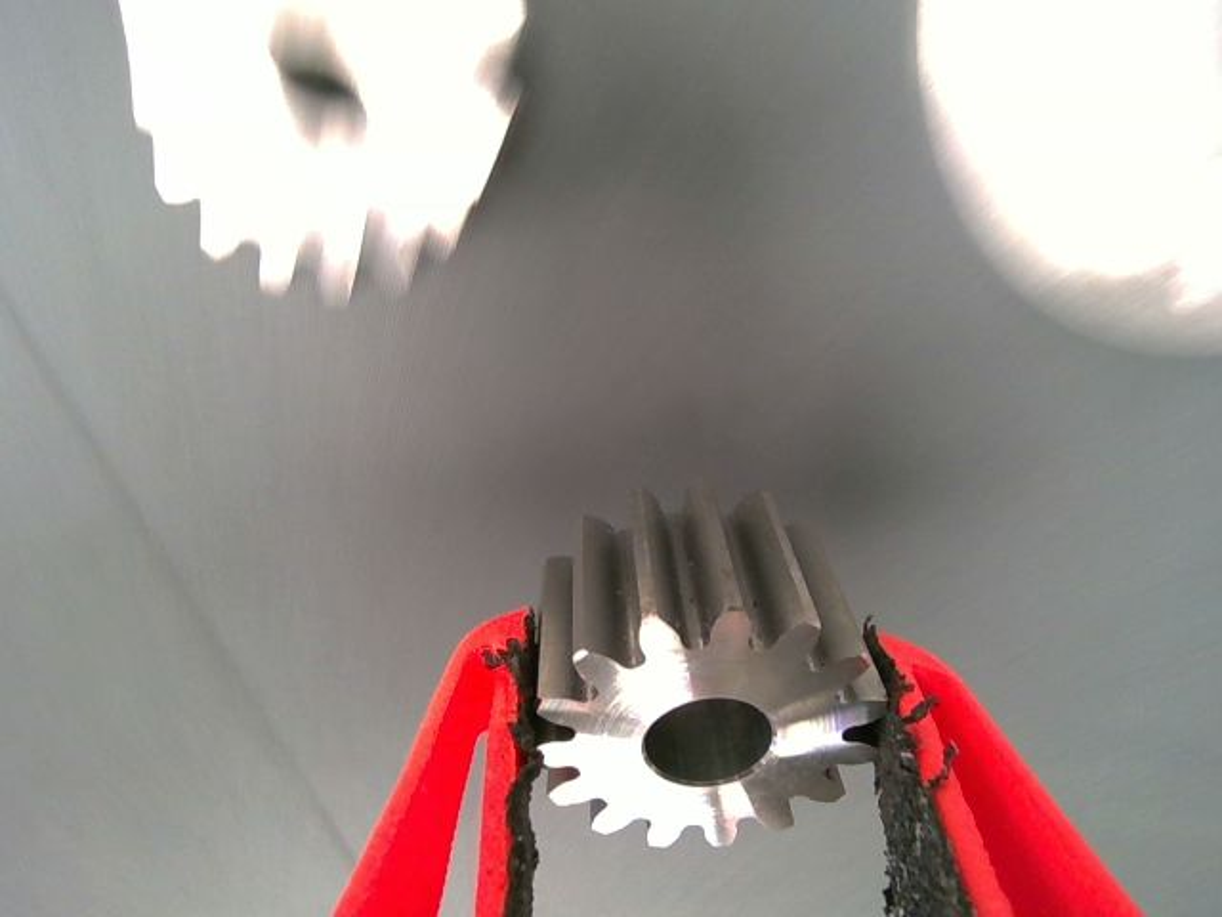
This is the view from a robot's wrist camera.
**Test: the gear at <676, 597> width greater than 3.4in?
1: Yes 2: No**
2: No

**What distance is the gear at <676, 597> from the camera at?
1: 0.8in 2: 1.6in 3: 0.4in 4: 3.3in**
4: 3.3in

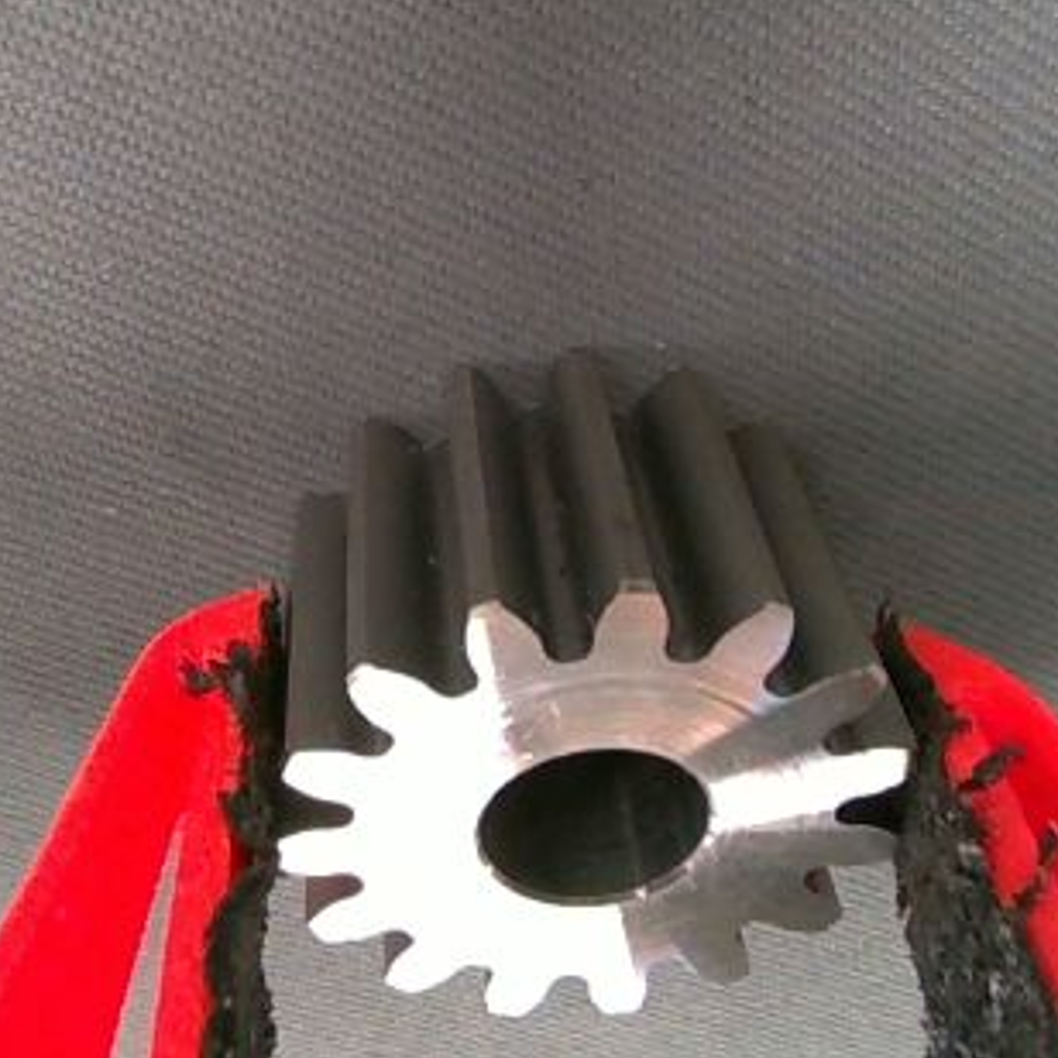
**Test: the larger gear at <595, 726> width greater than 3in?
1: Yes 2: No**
2: No

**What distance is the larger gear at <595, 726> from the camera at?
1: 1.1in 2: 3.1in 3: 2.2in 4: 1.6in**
2: 3.1in

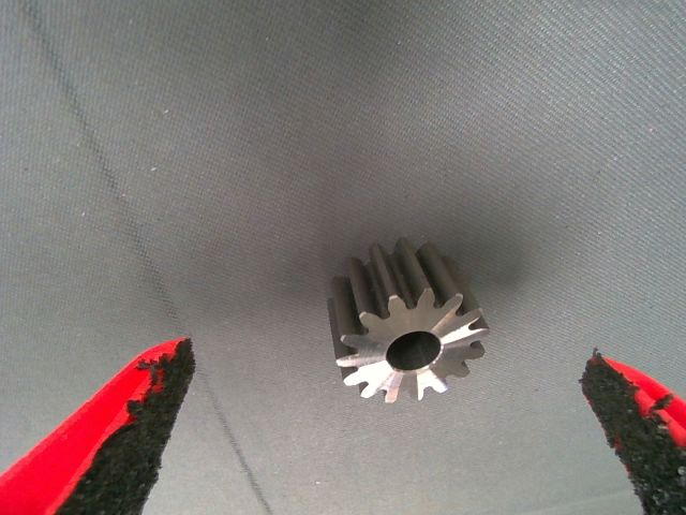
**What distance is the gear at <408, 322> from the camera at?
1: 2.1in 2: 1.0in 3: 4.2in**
3: 4.2in

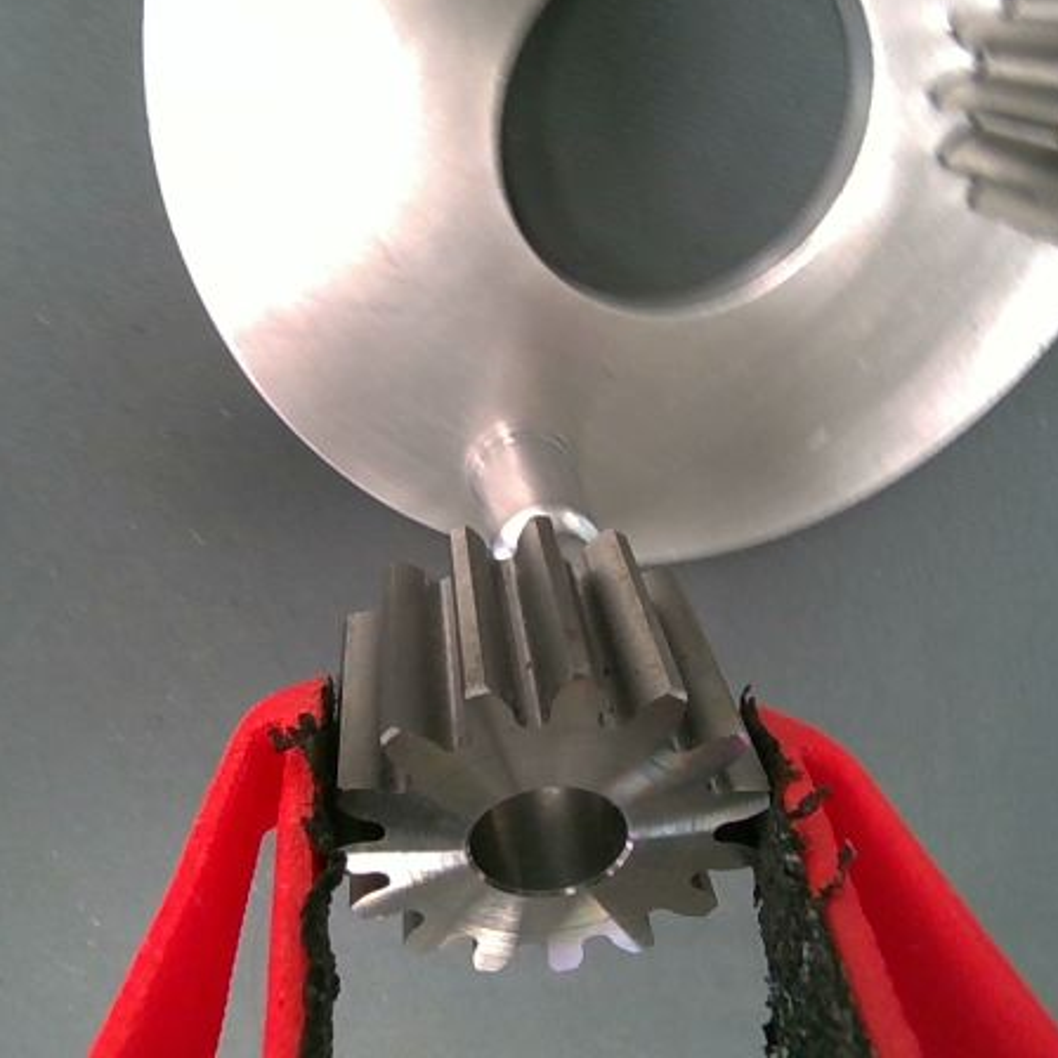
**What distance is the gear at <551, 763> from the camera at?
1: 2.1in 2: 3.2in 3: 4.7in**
2: 3.2in

